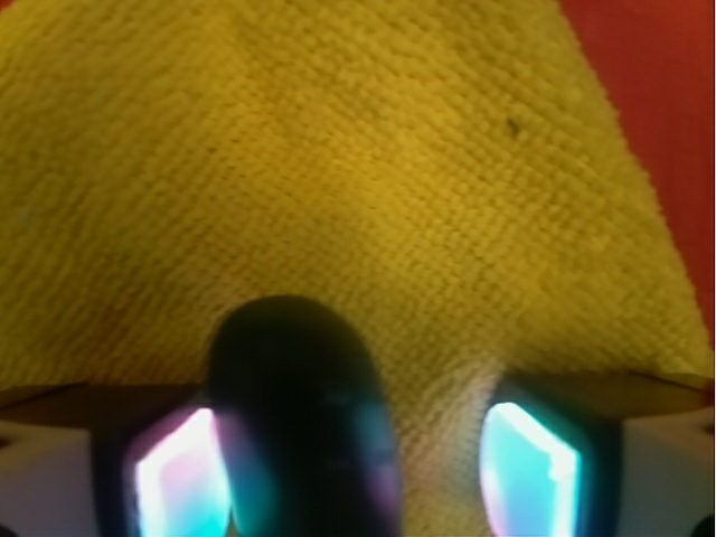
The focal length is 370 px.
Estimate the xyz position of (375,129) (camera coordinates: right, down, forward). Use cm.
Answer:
(0.7, -2.8, 7.2)

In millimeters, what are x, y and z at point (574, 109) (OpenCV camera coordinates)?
(46, -32, 69)

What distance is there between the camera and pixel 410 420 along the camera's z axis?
0.072 metres

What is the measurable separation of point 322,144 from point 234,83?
0.021 metres

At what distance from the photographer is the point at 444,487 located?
0.073 metres

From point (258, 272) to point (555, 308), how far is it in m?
0.063

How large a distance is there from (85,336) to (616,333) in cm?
11.2

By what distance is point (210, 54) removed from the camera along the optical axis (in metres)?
0.068

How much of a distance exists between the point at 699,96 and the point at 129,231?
0.134 m

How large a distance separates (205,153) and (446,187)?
4.8 centimetres

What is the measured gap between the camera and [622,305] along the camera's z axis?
7.4cm

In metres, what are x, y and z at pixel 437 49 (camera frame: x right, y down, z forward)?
(0.018, -0.042, 0.067)

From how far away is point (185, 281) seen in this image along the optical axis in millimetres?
75

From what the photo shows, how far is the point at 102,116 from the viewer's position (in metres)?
0.067

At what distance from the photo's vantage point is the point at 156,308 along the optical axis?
75mm

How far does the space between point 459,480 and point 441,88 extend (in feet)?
0.255

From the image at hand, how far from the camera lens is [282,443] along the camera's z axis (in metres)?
0.063

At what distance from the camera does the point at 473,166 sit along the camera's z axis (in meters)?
0.072
